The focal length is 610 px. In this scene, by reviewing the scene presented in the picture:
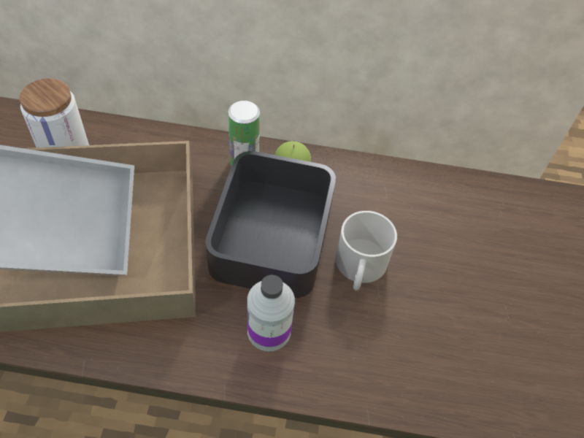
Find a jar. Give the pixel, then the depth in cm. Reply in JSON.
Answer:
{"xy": [52, 114], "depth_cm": 97.8}

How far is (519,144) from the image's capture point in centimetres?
146.2

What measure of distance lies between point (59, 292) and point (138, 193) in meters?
0.22

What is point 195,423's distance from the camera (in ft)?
5.43

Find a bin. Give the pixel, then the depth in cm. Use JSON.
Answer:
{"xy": [271, 222], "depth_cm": 105.0}

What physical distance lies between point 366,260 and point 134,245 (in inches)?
15.04

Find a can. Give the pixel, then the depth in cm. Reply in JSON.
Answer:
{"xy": [243, 128], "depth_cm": 102.0}

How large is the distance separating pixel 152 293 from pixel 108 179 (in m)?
0.22

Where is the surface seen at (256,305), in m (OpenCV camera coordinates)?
(-0.049, 0.119, 0.834)

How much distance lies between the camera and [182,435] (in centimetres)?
163.4

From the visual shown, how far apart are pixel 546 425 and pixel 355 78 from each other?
82.4 cm

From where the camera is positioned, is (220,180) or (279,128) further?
(279,128)

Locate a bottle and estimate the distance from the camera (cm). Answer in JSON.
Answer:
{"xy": [270, 314], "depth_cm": 83.0}

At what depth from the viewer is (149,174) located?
3.601 ft

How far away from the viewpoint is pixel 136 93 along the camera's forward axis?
151.9 centimetres

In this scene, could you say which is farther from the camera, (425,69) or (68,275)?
(425,69)

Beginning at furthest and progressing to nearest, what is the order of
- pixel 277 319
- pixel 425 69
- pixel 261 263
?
pixel 425 69 > pixel 261 263 > pixel 277 319

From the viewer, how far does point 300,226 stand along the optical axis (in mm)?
1049

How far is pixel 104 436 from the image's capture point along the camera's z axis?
5.317 ft

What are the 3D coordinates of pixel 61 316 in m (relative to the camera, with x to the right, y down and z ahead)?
(-0.337, 0.143, 0.891)

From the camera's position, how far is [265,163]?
41.55 inches
